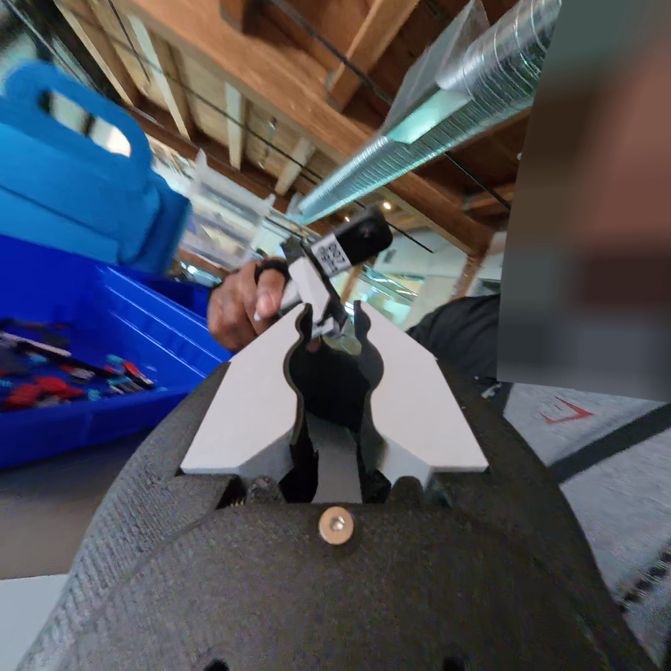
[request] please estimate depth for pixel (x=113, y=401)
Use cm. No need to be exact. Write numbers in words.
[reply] Twenty-two centimetres
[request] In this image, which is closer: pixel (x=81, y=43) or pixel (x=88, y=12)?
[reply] Pixel (x=88, y=12)
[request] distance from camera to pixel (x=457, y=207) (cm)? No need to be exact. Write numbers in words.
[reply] Four hundred twenty-eight centimetres
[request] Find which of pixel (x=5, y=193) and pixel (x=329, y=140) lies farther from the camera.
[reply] Pixel (x=329, y=140)
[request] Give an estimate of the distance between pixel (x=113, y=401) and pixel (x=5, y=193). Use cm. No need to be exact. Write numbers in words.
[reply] Forty-five centimetres
